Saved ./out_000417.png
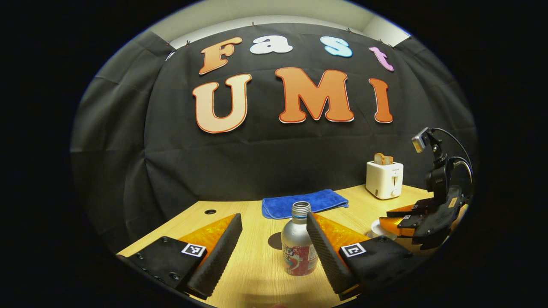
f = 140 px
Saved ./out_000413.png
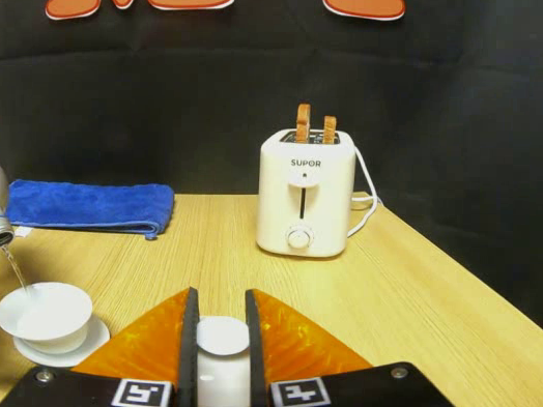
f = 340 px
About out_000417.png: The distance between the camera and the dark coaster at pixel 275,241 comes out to 29.3cm.
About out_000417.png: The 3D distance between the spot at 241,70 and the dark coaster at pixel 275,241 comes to 77.5cm.
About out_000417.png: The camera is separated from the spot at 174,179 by 56.3cm.
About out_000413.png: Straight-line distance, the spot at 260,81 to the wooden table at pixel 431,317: 51.0cm.
